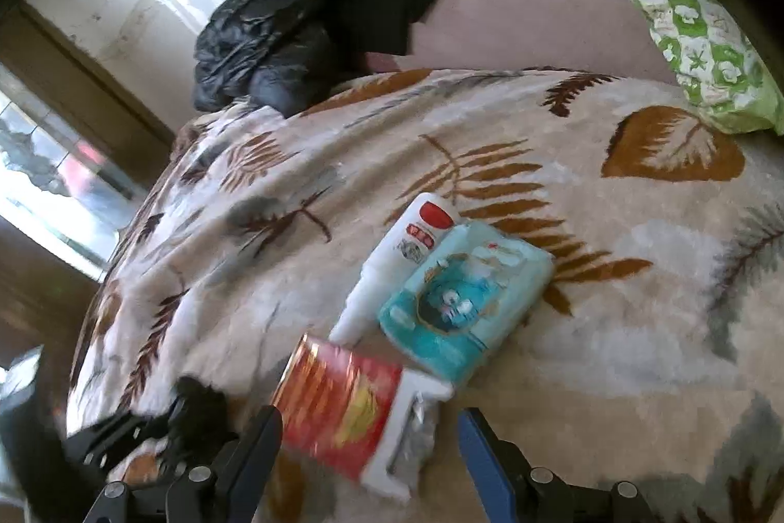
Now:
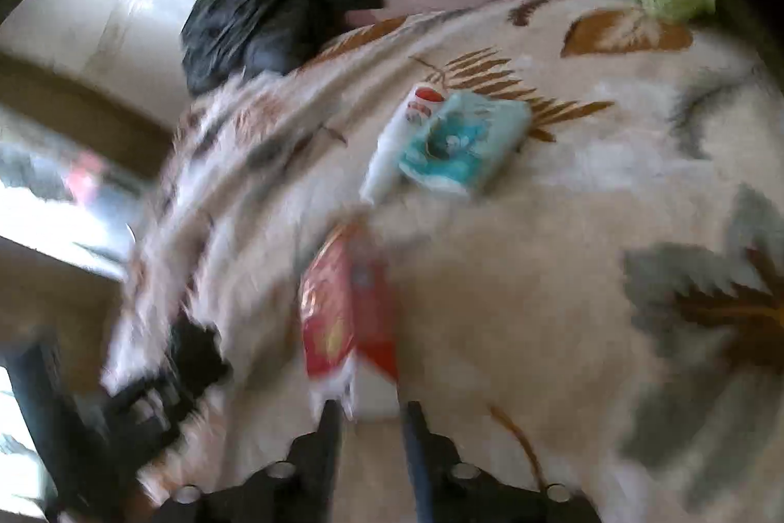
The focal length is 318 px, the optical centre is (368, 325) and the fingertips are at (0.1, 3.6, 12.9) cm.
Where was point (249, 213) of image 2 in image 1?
[216, 292]
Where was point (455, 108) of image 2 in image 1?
[461, 249]
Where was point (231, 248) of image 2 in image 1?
[193, 326]
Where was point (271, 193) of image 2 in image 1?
[242, 275]
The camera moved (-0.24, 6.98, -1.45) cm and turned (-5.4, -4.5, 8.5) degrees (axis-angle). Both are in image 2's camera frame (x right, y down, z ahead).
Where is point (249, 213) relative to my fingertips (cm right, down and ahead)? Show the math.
Same point in image 1: (216, 292)
Lens distortion: too large to triangulate
Depth ≈ 26.0 cm
Right of the camera ≈ -10.8 cm
Down from the camera ≈ -10.1 cm
Offset = (right, down, depth) − fingertips = (-10.8, -10.1, 26.0) − (0.1, 3.6, 12.9) = (-10.9, -13.7, 13.1) cm
Is that point where the fingertips would close? no
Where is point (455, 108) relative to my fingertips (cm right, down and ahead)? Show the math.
Same point in image 1: (461, 249)
Lens distortion: too large to triangulate
Depth ≈ 15.2 cm
Right of the camera ≈ 5.2 cm
Down from the camera ≈ -12.9 cm
Offset = (right, down, depth) − fingertips = (5.2, -12.9, 15.2) − (0.1, 3.6, 12.9) = (5.1, -16.5, 2.3) cm
Is that point where the fingertips would close? no
